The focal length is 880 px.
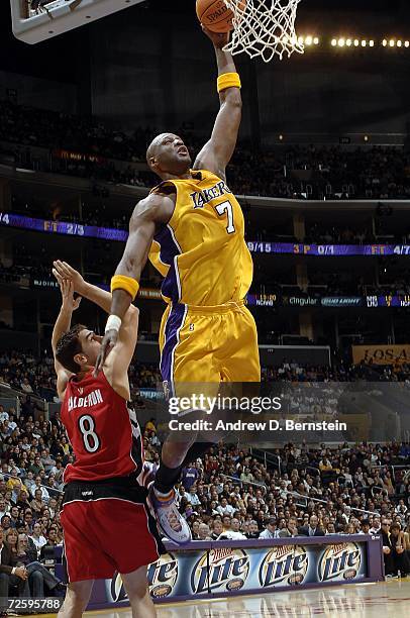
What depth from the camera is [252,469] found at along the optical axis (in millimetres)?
19812

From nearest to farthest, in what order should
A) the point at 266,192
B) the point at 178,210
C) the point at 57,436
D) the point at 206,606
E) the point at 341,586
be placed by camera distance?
1. the point at 178,210
2. the point at 206,606
3. the point at 341,586
4. the point at 57,436
5. the point at 266,192

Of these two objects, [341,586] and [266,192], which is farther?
[266,192]

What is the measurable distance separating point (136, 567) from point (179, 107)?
35.1 m

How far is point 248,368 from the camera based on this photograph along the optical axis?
4.62 meters

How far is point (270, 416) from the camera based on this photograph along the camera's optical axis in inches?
233

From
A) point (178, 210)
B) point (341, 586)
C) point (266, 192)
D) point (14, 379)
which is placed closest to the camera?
point (178, 210)

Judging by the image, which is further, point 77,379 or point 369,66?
point 369,66

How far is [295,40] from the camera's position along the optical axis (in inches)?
230

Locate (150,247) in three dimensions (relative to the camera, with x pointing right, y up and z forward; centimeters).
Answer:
(-28, 32, 455)

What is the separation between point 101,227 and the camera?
31.1 meters

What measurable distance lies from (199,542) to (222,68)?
9.00 metres

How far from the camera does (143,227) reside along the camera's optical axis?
4359mm

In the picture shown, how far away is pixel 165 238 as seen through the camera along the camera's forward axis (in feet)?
14.9

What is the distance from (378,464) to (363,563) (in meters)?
8.43

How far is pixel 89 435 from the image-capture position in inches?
200

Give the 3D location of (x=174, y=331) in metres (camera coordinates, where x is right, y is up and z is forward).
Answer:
(-0.16, -0.12, 4.60)

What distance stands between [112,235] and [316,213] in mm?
9741

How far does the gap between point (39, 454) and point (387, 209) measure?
22473mm

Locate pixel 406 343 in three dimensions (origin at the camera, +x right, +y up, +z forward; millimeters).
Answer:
(8515, -1472, 37062)

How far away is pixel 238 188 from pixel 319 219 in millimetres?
4499

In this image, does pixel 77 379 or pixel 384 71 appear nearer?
pixel 77 379

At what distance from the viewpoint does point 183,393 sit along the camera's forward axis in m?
4.52
